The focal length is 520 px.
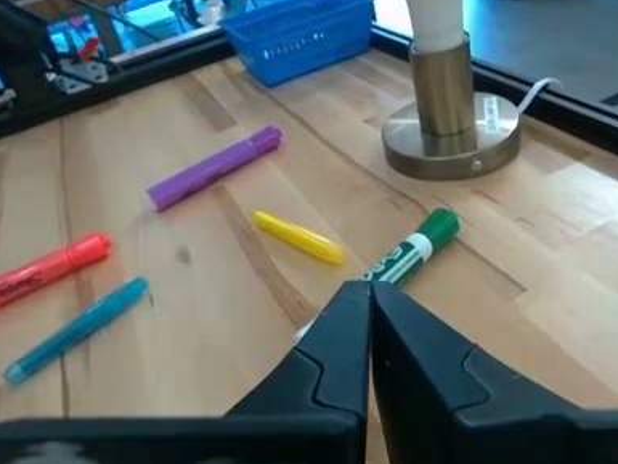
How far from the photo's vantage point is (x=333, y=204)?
0.36 m

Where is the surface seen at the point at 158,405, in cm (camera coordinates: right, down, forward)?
(-7.3, 8.4, 25.8)

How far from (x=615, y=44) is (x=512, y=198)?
2.62 metres

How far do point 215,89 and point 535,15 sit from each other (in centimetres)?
292.8

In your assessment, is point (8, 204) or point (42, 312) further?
point (8, 204)

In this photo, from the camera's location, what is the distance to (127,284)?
0.32m

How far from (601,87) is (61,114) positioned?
2.18 meters

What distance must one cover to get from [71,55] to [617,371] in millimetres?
674

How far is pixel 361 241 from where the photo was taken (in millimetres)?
322

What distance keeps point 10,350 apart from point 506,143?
337 mm

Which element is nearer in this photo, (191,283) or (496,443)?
(496,443)

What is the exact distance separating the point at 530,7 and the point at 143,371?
3385mm

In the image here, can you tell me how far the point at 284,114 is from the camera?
1.606ft

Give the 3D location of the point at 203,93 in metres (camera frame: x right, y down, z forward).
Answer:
(-0.118, -0.154, 0.582)

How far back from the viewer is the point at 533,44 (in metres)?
2.60

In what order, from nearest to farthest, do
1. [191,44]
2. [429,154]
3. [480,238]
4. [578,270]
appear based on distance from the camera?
[578,270]
[480,238]
[429,154]
[191,44]

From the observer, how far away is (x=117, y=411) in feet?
0.85

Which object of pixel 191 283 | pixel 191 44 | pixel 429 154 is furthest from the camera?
pixel 191 44

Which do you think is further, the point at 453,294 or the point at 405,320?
the point at 453,294

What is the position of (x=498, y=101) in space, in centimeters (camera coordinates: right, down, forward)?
(14.1, -9.7, 38.0)

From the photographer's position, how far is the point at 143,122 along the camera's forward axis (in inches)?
21.64

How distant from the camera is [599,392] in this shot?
214 millimetres

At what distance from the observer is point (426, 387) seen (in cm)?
6.8
